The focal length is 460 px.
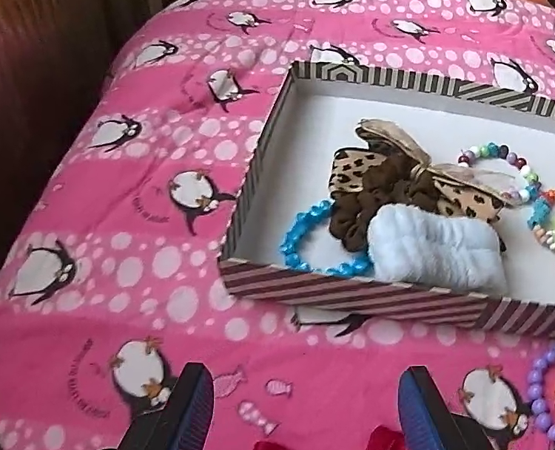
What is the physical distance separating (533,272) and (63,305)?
11.85 inches

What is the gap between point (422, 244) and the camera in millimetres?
228

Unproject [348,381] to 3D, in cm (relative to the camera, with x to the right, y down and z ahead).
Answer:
(3.7, 8.1, 22.4)

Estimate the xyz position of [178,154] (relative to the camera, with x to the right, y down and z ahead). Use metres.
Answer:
(-0.077, -0.056, 0.349)

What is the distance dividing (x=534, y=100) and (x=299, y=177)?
0.224 meters

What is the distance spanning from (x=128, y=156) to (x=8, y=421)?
8.41 inches

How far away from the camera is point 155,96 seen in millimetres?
396

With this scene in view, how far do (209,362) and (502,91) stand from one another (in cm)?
32.2

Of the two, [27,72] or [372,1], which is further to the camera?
[372,1]

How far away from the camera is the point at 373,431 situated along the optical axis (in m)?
0.199

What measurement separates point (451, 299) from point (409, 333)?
36mm

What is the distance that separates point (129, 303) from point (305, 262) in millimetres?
109

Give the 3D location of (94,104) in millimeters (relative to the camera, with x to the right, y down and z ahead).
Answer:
(-274, -184, 630)

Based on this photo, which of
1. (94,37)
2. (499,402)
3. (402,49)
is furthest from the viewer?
(94,37)

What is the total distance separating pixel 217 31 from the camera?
0.470 metres

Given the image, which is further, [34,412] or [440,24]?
[440,24]

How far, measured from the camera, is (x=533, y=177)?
1.027 ft

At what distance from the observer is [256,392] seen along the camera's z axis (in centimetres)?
22.3

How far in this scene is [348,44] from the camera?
45.5cm

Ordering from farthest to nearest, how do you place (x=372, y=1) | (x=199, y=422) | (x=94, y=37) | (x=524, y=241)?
(x=94, y=37) → (x=372, y=1) → (x=524, y=241) → (x=199, y=422)

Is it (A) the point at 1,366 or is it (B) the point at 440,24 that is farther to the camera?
(B) the point at 440,24

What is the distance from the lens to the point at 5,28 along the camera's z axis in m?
0.402

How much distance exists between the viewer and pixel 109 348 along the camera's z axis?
24.1 cm
